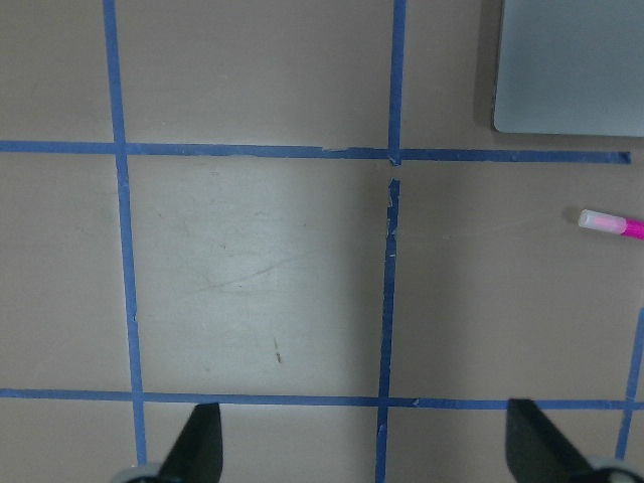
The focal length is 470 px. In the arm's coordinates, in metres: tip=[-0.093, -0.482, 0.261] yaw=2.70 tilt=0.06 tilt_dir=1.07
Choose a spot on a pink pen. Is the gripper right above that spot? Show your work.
Pink pen: at (594, 220)
Spot straight below the gripper: (341, 255)
Gap right in the image: about 0.223 m
Gap up in the image: about 0.029 m
Image right, in the arm's axes = (cos(yaw), sin(yaw)) = (cos(2.70), sin(2.70)) = (-0.904, 0.427)
Image up, in the arm's axes = (-sin(yaw), cos(yaw)) = (-0.427, -0.904)
Move = gap right * image right + gap up * image up = 0.223 * (-0.904, 0.427) + 0.029 * (-0.427, -0.904) = (-0.214, 0.069) m
New position = tip + move = (-0.093, -0.482) + (-0.214, 0.069) = (-0.307, -0.413) m
Distance to move = sqrt((-0.214)^2 + 0.069^2) = 0.225 m
Lined up (within 0.02 m)? 0.225 >= 0.02, so no
